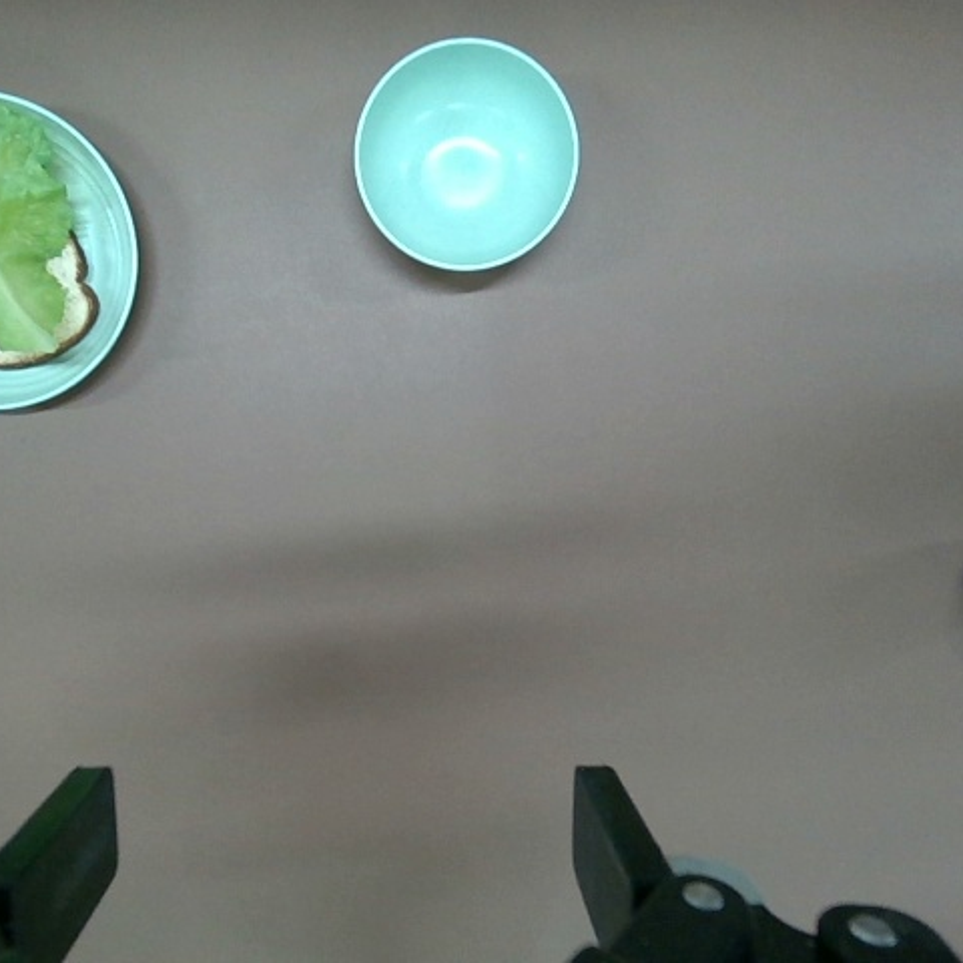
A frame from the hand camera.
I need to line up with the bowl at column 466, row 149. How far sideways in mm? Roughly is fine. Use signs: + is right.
56
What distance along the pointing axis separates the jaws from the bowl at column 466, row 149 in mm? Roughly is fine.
362
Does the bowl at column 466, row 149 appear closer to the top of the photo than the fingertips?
yes
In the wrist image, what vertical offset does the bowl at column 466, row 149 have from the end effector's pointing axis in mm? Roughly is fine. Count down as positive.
-253
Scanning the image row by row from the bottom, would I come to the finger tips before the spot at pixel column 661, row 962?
no
